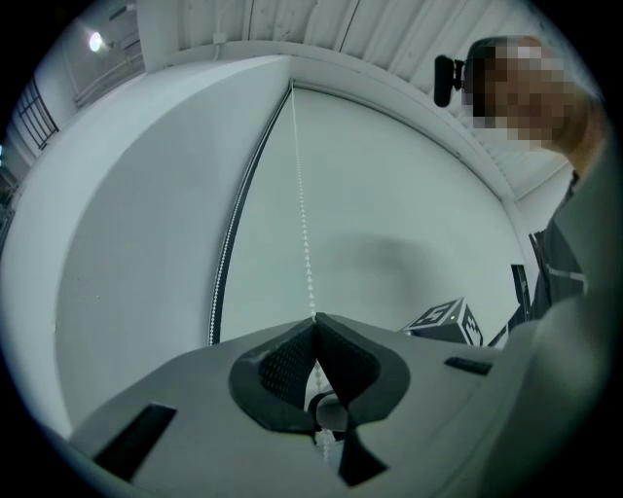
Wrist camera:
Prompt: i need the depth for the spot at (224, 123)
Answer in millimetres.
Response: It's roughly 171 millimetres from the lens.

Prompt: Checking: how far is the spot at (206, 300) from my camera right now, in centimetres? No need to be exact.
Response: 19 centimetres or so.

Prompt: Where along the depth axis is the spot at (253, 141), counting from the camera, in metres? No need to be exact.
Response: It's about 0.33 metres away.

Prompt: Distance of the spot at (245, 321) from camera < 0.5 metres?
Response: yes

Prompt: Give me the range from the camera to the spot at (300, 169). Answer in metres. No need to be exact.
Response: The depth is 0.34 metres.

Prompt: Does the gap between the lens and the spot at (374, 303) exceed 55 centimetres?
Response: no

